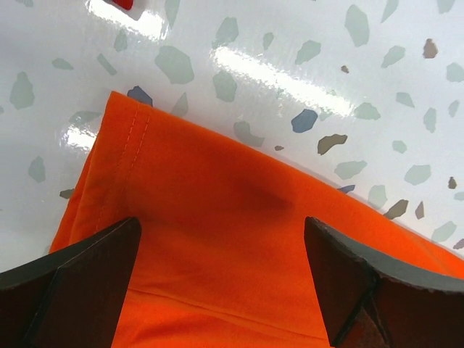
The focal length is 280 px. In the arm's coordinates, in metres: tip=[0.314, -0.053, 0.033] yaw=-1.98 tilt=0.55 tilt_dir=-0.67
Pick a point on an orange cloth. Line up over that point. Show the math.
Orange cloth: at (221, 279)
Where the gripper would land: (218, 211)
Offset right in the image ≈ 0.001 m
Offset up in the image ≈ -0.045 m
Image right, in the arm's axes = (cos(yaw), sin(yaw)) = (cos(-1.98), sin(-1.98)) = (-0.398, -0.917)
Image up, in the arm's axes = (-sin(yaw), cos(yaw)) = (0.917, -0.398)
Move = offset right × image right + offset up × image up = 0.001 × (-0.398, -0.917) + (-0.045) × (0.917, -0.398) = (-0.042, 0.017) m
Target = tip + move = (0.314, -0.053) + (-0.042, 0.017) = (0.272, -0.036) m
Length of the move = √((-0.042)² + 0.017²) = 0.045 m
Lined up before the move (within 0.02 m)? 0.045 ≥ 0.02, so no
